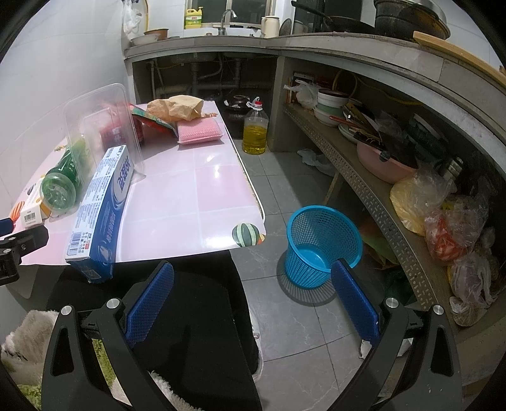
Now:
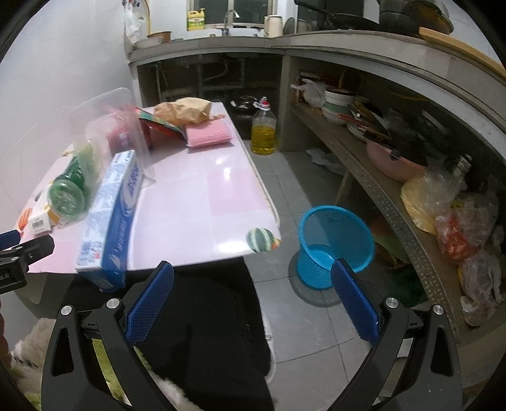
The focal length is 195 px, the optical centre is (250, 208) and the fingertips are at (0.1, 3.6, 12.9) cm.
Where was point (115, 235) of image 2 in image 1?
[105, 227]
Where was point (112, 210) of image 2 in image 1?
[102, 202]
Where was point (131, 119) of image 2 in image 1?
[124, 115]
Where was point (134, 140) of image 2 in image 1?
[127, 135]
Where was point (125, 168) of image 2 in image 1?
[116, 162]
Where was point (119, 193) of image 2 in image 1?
[110, 187]
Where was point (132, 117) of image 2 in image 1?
[125, 113]
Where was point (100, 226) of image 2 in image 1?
[91, 218]
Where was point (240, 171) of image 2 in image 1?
[228, 168]
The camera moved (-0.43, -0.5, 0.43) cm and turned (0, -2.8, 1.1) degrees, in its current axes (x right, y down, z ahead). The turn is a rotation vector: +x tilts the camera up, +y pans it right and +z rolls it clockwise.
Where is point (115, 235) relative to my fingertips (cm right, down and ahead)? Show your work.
In image 1: (105, 227)
Lens distortion: too large to triangulate
Depth ≈ 16.9 cm
Right of the camera ≈ -14.3 cm
Down from the camera ≈ 2.8 cm
Offset = (right, down, depth) - fingertips = (-14.3, 2.8, 16.9) - (0.1, 3.6, 12.9) = (-14.4, -0.8, 4.0) cm
Between the fingers? no
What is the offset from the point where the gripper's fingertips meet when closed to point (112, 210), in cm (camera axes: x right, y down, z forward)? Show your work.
In image 1: (102, 202)
Lens distortion: too large to triangulate
Depth ≈ 17.0 cm
Right of the camera ≈ -14.8 cm
Down from the camera ≈ 0.2 cm
Offset = (right, down, depth) - fingertips = (-14.8, 0.2, 17.0) - (0.1, 3.6, 12.9) = (-14.9, -3.4, 4.1) cm
Between the fingers? no
